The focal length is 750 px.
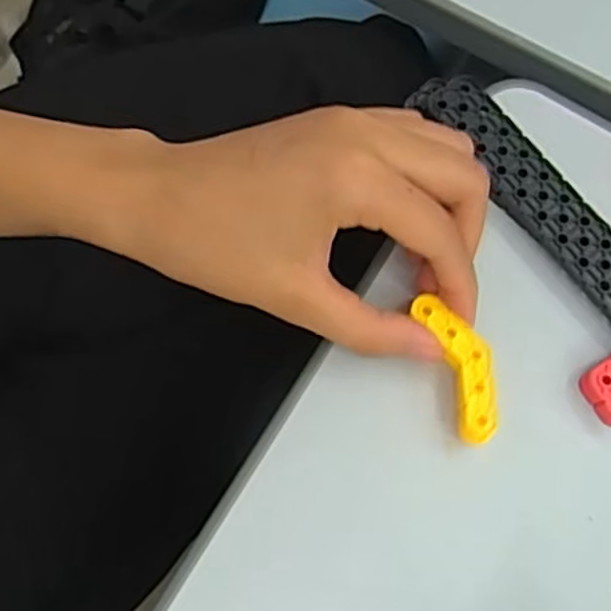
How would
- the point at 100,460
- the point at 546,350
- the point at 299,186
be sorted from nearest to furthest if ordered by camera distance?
1. the point at 299,186
2. the point at 546,350
3. the point at 100,460

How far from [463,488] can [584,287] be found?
0.096 m

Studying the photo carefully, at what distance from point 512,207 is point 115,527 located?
0.289m

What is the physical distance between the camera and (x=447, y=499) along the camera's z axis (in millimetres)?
285

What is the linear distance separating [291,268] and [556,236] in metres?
0.117

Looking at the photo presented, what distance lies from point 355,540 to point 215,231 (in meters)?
0.128

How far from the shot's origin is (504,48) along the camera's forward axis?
1.141 ft

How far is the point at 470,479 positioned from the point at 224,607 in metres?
0.104

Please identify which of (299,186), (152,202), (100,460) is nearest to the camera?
(299,186)

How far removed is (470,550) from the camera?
0.915 feet

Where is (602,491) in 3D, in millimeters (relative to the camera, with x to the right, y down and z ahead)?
(116, 73, 281)

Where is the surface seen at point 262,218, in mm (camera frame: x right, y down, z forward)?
(-14, -29, 252)

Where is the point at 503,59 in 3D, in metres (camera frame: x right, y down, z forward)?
(0.093, -0.115, 0.351)

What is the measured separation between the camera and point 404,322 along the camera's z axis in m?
0.276

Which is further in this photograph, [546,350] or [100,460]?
[100,460]

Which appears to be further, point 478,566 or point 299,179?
point 478,566

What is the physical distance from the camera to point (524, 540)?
27.8cm

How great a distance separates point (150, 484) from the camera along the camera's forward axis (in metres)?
0.440

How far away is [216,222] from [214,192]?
0.011 m

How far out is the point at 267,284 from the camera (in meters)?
0.267

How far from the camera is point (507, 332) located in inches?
12.01

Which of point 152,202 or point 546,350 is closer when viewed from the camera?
point 152,202

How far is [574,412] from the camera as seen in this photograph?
11.46 inches
